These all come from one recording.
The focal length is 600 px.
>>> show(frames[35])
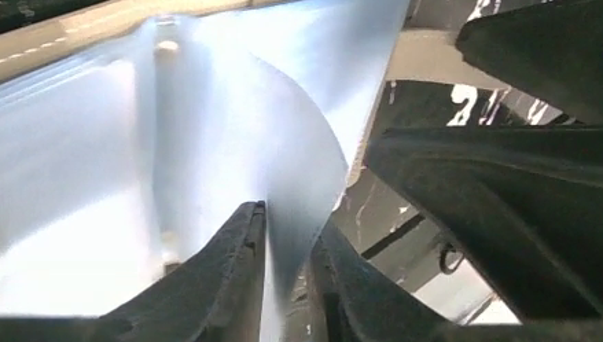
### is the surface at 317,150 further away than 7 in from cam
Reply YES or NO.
NO

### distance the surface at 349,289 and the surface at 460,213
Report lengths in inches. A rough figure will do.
3 in

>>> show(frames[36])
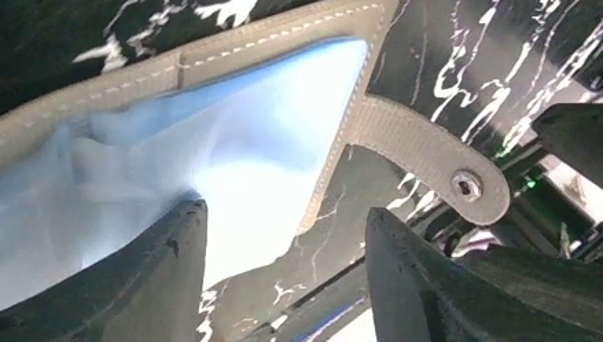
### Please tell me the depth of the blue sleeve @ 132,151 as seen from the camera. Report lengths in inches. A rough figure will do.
5 in

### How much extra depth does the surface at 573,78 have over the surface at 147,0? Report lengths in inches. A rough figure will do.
10 in

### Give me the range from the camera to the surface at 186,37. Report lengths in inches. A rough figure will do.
4 in

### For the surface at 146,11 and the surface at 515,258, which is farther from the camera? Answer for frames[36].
The surface at 515,258

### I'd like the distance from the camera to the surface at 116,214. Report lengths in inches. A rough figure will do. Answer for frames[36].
5 in

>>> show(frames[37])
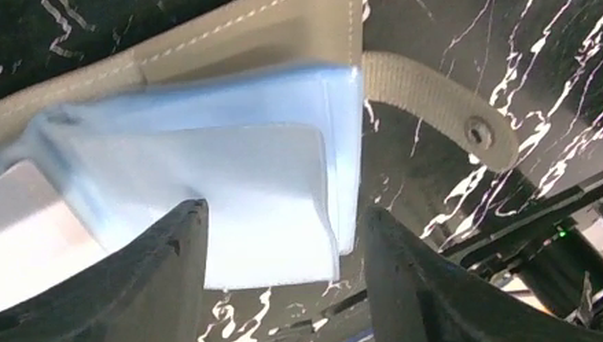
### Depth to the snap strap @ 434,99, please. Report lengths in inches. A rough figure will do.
7 in

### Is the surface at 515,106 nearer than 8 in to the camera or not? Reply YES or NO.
NO

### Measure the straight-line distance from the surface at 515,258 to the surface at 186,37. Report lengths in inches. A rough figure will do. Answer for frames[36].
3 in

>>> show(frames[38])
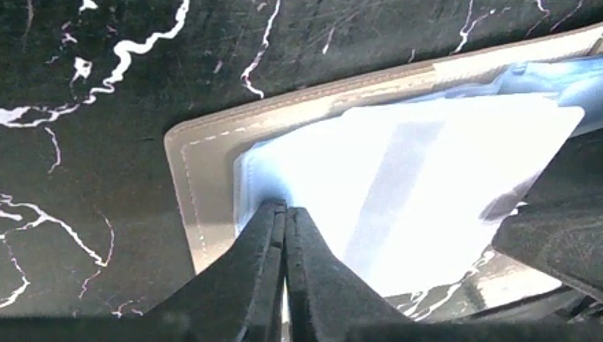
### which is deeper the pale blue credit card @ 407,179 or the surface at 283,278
The pale blue credit card @ 407,179

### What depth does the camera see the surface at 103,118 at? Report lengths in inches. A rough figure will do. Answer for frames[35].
5 in

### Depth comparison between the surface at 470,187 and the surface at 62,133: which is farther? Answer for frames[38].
The surface at 470,187

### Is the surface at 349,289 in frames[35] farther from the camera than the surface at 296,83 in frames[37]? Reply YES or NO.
NO

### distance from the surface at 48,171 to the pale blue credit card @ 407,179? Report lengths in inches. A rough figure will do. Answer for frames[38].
3 in

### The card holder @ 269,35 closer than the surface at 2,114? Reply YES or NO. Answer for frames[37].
NO

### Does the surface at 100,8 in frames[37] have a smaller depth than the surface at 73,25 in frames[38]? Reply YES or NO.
NO

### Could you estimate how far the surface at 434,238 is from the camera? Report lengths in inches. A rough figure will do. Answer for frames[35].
17 in

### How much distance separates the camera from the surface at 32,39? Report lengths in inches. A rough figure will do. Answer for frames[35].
4 in

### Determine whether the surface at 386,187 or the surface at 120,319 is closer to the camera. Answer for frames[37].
The surface at 120,319

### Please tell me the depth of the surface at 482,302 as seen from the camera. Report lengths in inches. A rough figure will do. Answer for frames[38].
13 in

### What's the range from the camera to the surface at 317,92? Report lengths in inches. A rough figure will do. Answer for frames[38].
5 in

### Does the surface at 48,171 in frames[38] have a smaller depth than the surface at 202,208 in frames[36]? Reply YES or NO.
YES

